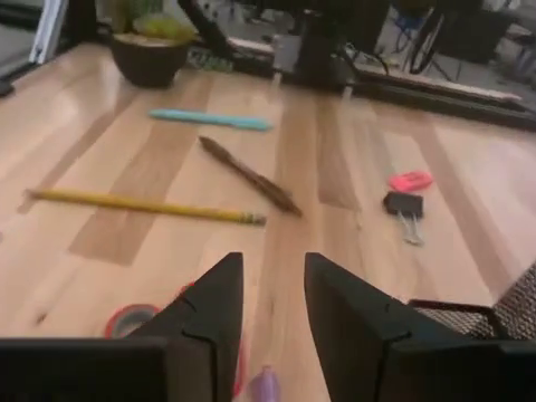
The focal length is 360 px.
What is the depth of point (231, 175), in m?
0.342
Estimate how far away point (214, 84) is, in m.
0.512
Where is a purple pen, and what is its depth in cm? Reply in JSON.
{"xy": [265, 383], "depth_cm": 19.3}
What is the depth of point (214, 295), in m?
0.076
